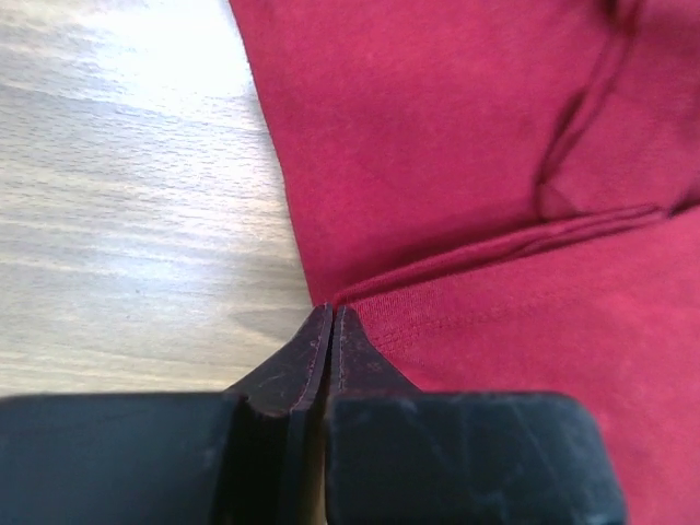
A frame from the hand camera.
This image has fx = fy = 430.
Work out which of point (337, 130) and point (369, 358) is closer to the camera. The closer one is point (369, 358).
Depth reading at point (236, 73)? 6.1 inches.
What depth would a depth sensor at the camera report for point (173, 151)? Its depth is about 6.4 inches.
closest to cam between point (254, 185) and point (615, 417)? The nearer one is point (254, 185).
If I drew a straight line from point (173, 151) to point (236, 73), how long would it be? 1.5 inches
depth of point (622, 109) Around 6.4 inches.
Measure point (254, 185) to point (622, 109), straight line. Best guess: 5.7 inches.
Find the distance between point (369, 358) and point (615, 417). Close to 6.8 inches.
